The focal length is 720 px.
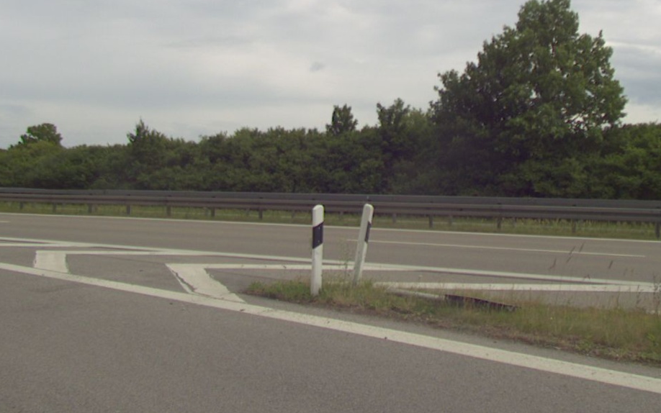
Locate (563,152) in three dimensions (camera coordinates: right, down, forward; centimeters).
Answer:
(1292, -289, 3972)

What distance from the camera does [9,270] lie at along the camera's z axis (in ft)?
36.5

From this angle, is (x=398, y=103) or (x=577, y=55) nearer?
(x=577, y=55)

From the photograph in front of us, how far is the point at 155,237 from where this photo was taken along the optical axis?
56.6ft

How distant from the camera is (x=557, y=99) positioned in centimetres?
4034

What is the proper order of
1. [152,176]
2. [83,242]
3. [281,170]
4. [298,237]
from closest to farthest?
1. [83,242]
2. [298,237]
3. [281,170]
4. [152,176]

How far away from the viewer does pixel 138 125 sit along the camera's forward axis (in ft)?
173

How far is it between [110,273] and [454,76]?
32.2 meters

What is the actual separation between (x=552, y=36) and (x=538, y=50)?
9.49 ft

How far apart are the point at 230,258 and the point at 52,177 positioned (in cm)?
4647

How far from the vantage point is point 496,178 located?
40.0 metres

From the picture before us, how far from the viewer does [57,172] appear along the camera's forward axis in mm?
54967

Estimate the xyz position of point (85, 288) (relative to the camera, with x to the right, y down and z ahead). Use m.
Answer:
(-3.15, 1.01, 9.32)

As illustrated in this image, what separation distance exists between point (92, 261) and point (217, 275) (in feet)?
9.62

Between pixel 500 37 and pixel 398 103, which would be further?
pixel 398 103

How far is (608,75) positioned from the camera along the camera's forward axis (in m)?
41.4

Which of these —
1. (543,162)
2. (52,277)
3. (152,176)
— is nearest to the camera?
(52,277)

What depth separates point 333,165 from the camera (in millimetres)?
45429

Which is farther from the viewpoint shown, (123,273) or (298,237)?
(298,237)

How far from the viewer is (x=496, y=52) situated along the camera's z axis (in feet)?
130

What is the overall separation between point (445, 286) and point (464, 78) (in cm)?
3191

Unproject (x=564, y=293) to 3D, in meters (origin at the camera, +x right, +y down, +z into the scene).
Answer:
(2.86, 1.02, 8.83)

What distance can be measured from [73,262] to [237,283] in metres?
4.01
